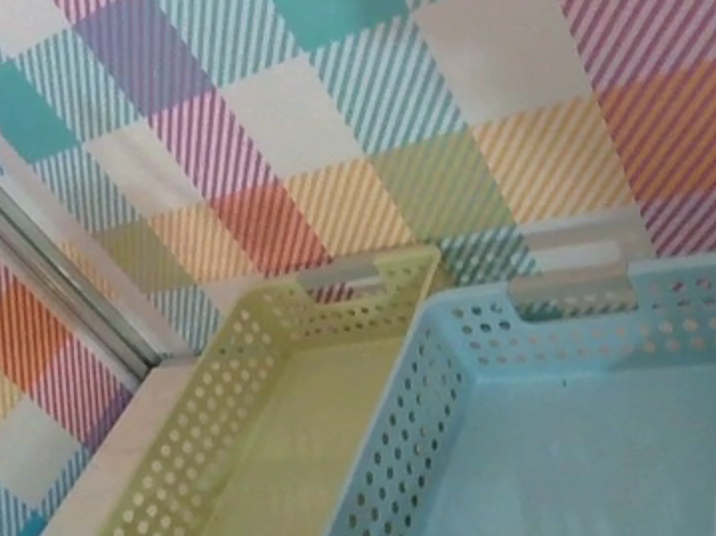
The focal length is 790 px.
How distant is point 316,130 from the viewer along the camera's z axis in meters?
0.59

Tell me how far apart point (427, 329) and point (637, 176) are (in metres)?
0.17

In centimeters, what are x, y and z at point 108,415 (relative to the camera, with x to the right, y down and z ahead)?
(-28.7, 17.0, 89.2)

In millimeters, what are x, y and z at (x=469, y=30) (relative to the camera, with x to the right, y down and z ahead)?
(69, -145, 490)

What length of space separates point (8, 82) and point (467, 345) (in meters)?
0.45

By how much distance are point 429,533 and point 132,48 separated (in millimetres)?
415

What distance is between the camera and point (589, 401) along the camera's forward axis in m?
0.51

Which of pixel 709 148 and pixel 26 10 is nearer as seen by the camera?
pixel 709 148

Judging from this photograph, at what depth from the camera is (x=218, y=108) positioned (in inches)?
24.15

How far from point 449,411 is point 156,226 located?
351 millimetres

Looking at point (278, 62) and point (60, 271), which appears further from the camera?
point (60, 271)

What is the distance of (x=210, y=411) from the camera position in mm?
648

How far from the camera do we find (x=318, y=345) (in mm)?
722

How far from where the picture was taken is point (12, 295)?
2.690ft

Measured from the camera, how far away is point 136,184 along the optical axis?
2.338 ft

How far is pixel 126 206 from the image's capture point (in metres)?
0.74

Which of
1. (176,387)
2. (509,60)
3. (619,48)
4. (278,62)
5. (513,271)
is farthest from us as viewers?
(176,387)

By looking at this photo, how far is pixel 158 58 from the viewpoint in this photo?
0.60 meters

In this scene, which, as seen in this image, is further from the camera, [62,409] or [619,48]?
[62,409]

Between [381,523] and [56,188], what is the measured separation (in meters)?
0.48

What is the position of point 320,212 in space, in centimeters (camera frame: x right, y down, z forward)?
(-3.1, -4.5, 65.0)

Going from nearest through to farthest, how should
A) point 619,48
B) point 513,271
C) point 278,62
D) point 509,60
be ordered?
point 619,48 < point 509,60 < point 278,62 < point 513,271

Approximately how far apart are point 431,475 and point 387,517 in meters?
0.06
